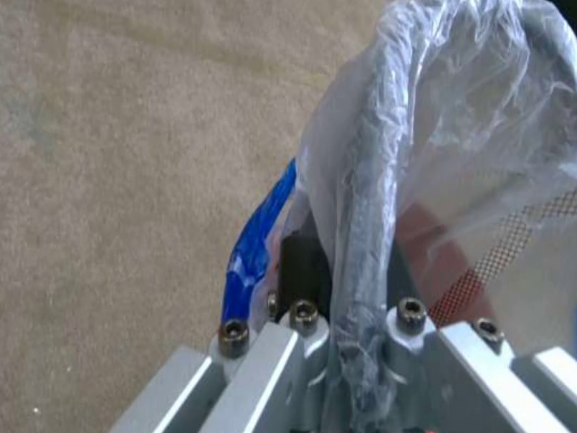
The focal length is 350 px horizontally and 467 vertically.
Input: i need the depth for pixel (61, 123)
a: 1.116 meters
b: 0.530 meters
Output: b: 0.530 meters
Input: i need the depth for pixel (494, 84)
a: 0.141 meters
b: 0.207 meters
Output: a: 0.141 meters
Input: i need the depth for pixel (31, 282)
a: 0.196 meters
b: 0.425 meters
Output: b: 0.425 meters
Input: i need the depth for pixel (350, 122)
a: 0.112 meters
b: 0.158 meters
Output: a: 0.112 meters
